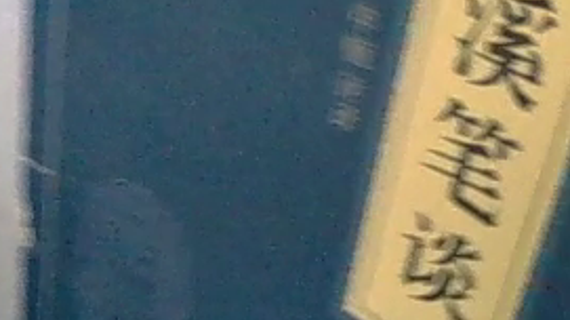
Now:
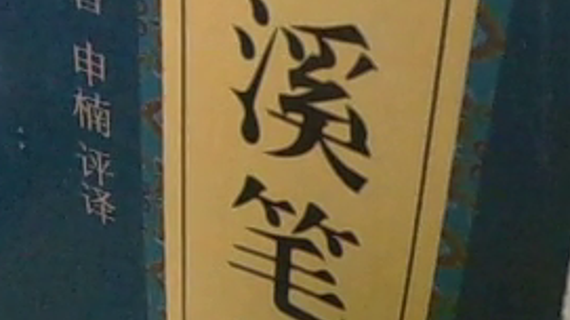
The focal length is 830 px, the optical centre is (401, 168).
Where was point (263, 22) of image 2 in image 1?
out of view
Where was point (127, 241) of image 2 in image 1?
[362, 138]
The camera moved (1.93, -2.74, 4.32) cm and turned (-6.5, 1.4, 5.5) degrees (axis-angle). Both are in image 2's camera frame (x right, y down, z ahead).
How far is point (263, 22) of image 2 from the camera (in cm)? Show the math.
Match in image 1: out of view, so can't triangulate
Depth by eye ≈ 7.2 cm
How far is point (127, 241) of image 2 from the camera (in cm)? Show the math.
Match in image 1: (362, 138)
Lens distortion: small
Corrected for the turn = (362, 138) rotated by (6.5, -1.4, -5.5) degrees = (334, 48)
Disparity in x = 334 - 127 = 207 px
Pixels from centre = 334 - 401 = -67 px
Depth = (focal length · move right - pixels from centre · move ahead) / disparity = (830 · 1.93 - (-67) · 4.32) / 207 = (1601.9 - (-289.44)) / 207 = 1891.34 / 207 = 9.1 cm
